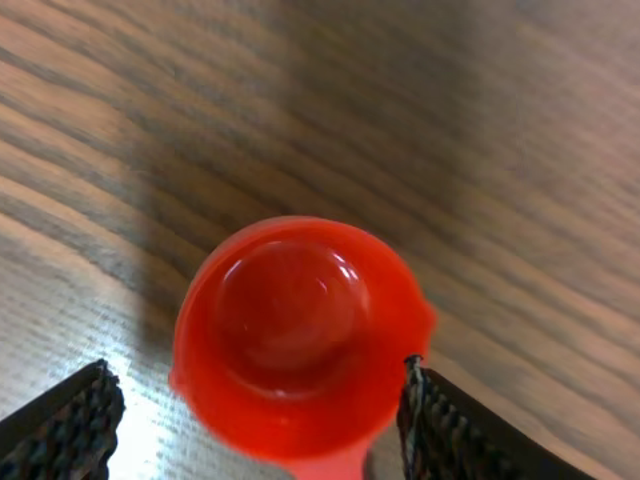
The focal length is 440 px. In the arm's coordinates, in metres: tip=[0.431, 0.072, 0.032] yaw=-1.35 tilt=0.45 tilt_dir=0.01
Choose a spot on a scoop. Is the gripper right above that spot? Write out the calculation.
Scoop: at (306, 320)
Going straight down, the gripper lands at: (247, 349)
Gap right in the picture: about 0.017 m
Gap up in the picture: about 0.009 m
Picture right, in the arm's axes = (cos(yaw), sin(yaw)) = (cos(-1.35), sin(-1.35)) = (0.219, -0.976)
Picture up, in the arm's axes = (-sin(yaw), cos(yaw)) = (0.976, 0.219)
Move = gap right * picture right + gap up * picture up = 0.017 * (0.219, -0.976) + 0.009 * (0.976, 0.219) = (0.013, -0.015) m
Goal = tip + move = (0.431, 0.072) + (0.013, -0.015) = (0.444, 0.057) m
Length of the move = sqrt(0.013^2 + (-0.015)^2) = 0.01985 m
Lined up (within 0.02 m)? 0.01985 < 0.02, so yes
